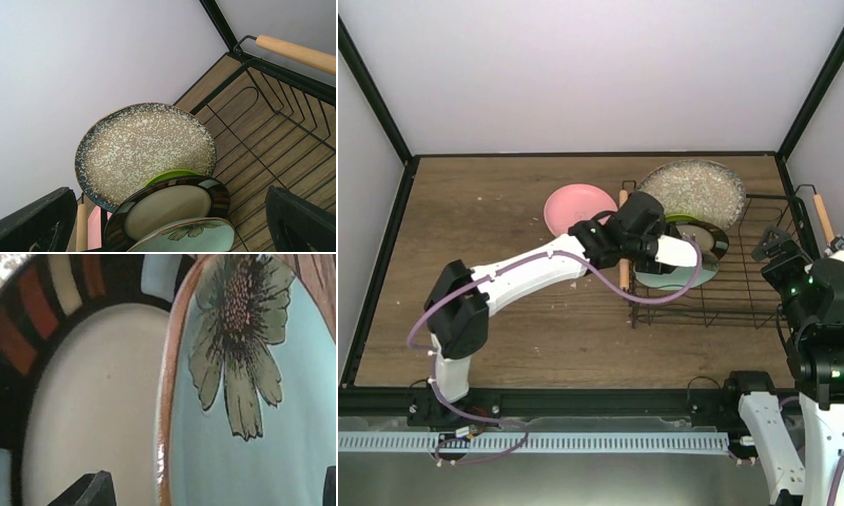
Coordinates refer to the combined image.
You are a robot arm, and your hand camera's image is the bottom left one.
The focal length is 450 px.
Query: Is pixel (x=236, y=373) farther from the camera than pixel (x=123, y=426)? Return a boolean.
Result: False
Query: From the camera, how far is the cream plate @ (x=81, y=401)?
Result: 18.1 centimetres
Query: Order pixel (x=14, y=264) and the mint plate @ (x=249, y=469) by distance to the camera: which is closest?
Result: The mint plate @ (x=249, y=469)
Query: How far away does pixel (x=180, y=493) sit from the point where this was shot?
Result: 11.1 centimetres
Query: pixel (x=210, y=446) further from lens than pixel (x=240, y=411)
Return a boolean.
Result: False
Query: Find the distance between pixel (x=45, y=449) and the camera.
Result: 16.2 centimetres
Query: Measure the straight-line distance from pixel (x=180, y=493) to the cream plate @ (x=81, y=401).
Result: 8.1 centimetres
